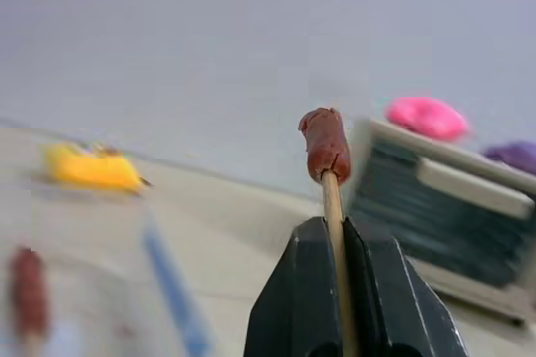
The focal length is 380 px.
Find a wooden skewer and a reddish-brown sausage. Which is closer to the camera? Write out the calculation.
Wooden skewer: pixel (335, 215), depth ≈ 9.8 cm
Reddish-brown sausage: pixel (327, 145), depth ≈ 12.8 cm
Comparison: 9.8 < 12.8
Answer: wooden skewer
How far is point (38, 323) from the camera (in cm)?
21.6
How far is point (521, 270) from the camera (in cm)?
45.6
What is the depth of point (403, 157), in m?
0.457
